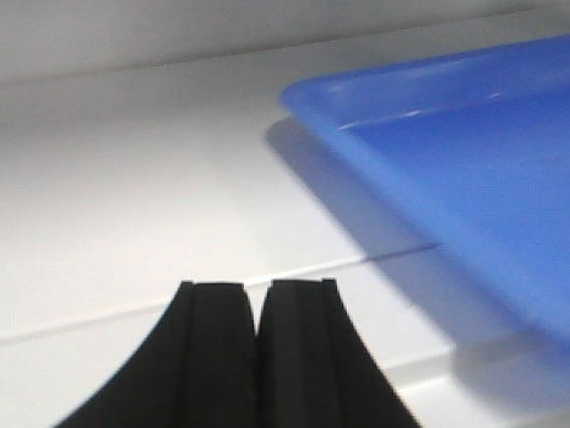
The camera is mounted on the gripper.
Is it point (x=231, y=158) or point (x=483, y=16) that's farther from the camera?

From the camera's viewpoint, the farther of point (x=231, y=158) and point (x=483, y=16) is point (x=483, y=16).

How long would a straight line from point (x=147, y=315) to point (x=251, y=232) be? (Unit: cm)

The estimated distance from point (x=251, y=232) to point (x=147, y=315) is 6.0 cm.

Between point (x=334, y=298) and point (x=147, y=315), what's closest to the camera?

Point (x=334, y=298) and point (x=147, y=315) differ in depth, and the closer of them is point (x=334, y=298).

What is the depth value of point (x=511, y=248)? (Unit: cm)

In this image, the depth of point (x=511, y=248) is roughly 24.7 cm.

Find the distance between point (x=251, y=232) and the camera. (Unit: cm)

Seen from the camera, point (x=251, y=232) lies at a depth of 26.2 cm.

